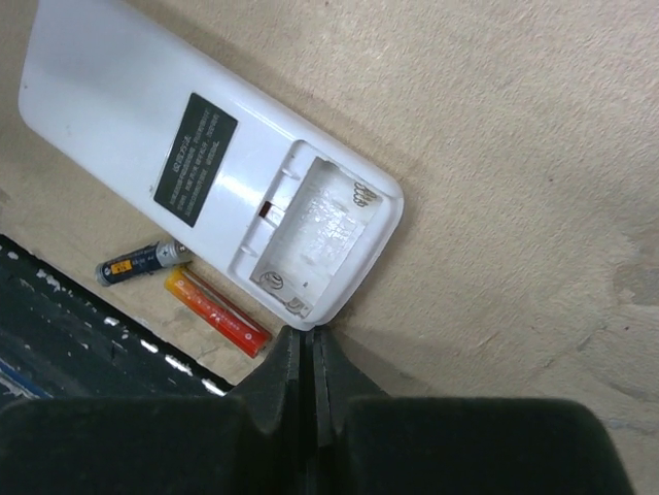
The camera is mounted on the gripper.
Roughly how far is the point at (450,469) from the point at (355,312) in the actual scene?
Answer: 11.7 centimeters.
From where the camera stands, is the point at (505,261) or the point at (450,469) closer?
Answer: The point at (450,469).
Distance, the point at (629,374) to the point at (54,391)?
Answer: 22.9 centimeters.
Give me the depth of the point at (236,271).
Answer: 13.8 centimeters.
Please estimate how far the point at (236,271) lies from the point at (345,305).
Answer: 3.7 centimeters.
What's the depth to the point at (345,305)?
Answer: 14.8 centimeters.
